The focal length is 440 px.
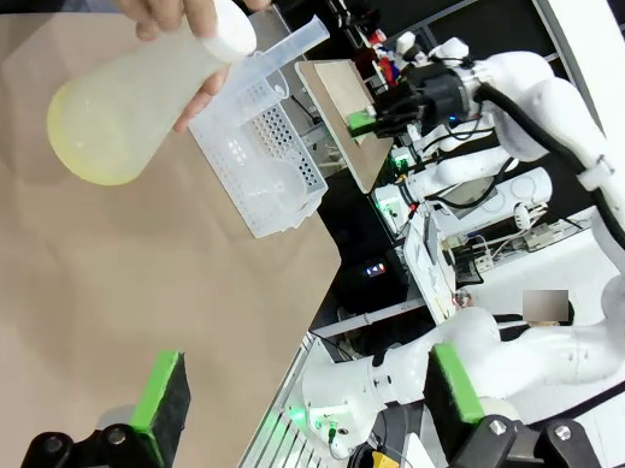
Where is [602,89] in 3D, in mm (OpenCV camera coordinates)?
(2794, -1396, 3385)

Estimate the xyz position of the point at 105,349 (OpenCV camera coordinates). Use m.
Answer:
(-0.196, 0.109, 0.371)

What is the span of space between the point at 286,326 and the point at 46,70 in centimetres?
48.9

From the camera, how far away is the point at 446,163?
1749mm

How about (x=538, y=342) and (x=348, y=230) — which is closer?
(x=538, y=342)

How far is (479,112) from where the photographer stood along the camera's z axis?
633mm

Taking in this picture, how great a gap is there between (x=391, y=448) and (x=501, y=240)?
3.83m

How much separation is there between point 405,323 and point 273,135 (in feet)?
6.64

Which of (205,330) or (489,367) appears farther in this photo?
(489,367)

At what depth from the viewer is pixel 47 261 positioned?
13.77 inches

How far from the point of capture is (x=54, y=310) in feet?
1.11

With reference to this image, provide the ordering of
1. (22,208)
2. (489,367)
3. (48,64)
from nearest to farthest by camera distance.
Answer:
1. (22,208)
2. (48,64)
3. (489,367)

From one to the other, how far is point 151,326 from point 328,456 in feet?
1.84

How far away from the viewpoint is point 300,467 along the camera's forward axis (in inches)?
29.42

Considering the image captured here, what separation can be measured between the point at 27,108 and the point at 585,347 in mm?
885

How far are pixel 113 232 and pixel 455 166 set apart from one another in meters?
1.55

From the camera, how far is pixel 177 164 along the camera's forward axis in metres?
0.58

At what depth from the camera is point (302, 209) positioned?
70.4 cm

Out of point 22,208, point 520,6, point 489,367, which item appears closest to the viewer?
point 22,208

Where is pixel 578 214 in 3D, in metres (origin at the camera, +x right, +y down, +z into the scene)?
(2.851, -0.211, 4.075)

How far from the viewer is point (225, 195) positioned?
655 mm

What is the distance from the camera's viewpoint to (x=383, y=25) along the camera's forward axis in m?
4.06
